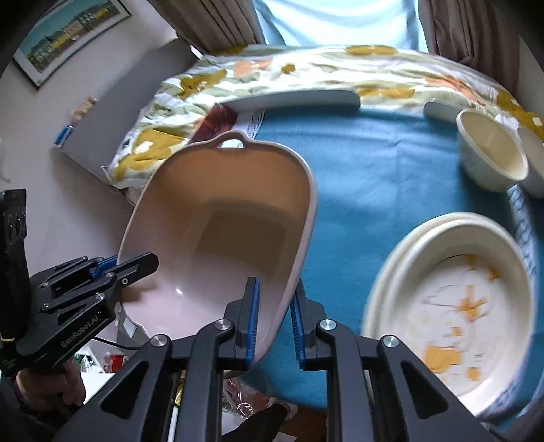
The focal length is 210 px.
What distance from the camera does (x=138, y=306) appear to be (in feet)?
0.460

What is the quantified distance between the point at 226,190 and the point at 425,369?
0.575ft

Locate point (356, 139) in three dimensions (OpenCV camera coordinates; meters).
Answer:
(0.108, -0.119, 0.234)

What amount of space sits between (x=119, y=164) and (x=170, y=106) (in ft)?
1.235

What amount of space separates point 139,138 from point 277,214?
855 millimetres

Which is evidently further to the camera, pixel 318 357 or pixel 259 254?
pixel 259 254

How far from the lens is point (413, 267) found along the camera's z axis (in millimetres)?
128

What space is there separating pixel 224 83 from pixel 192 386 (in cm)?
106.1

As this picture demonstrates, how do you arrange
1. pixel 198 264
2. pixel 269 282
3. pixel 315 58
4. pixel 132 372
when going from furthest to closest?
pixel 315 58, pixel 198 264, pixel 269 282, pixel 132 372

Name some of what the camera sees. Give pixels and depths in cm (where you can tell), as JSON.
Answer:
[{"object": "blue cloth", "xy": [374, 177], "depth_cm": 20.7}, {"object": "cream bowl", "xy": [491, 153]}]

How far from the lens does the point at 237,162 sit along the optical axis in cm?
14.8

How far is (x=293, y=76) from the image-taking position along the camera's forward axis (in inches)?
26.63

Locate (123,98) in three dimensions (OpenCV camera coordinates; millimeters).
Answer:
(-791, -718, 733)

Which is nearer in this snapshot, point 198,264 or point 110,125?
point 198,264

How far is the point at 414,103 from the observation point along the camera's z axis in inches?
15.37

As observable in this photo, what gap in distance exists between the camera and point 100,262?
0.425 ft

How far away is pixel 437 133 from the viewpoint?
19.2cm

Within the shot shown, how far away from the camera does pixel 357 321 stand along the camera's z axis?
0.509 ft
